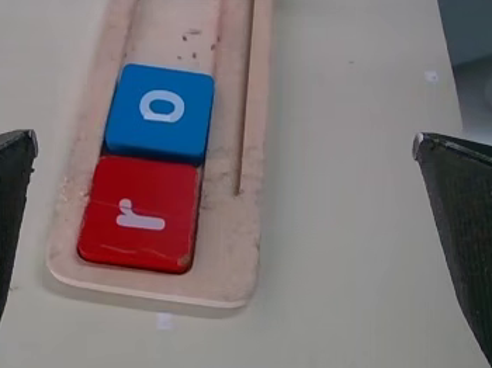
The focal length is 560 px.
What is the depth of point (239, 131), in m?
0.177
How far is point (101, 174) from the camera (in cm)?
16.2
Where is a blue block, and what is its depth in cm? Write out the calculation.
Position in the image: (162, 107)
Opposite edges: (112, 107), (209, 120)
Apparent span = sqrt((209 - 112)**2 + (120 - 107)**2) = 98 px
Physical span ~ 3.1 cm
Distance = focal length * physical span / apparent span = 560 * 3.1 / 98 = 17.7 cm
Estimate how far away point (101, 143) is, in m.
0.172
